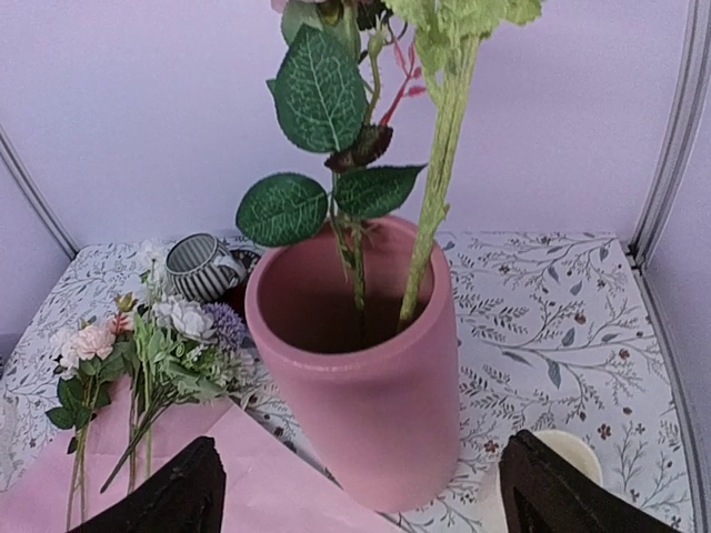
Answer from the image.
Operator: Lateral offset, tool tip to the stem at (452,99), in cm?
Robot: Roughly 3.2 cm right.
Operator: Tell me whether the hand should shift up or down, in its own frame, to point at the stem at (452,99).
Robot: You'd move up.
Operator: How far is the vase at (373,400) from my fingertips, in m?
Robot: Something like 0.048 m.
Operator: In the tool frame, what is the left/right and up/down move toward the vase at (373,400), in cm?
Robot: You'd move 0.5 cm right and 2.1 cm down.
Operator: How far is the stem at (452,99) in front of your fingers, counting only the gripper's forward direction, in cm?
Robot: About 6.9 cm.
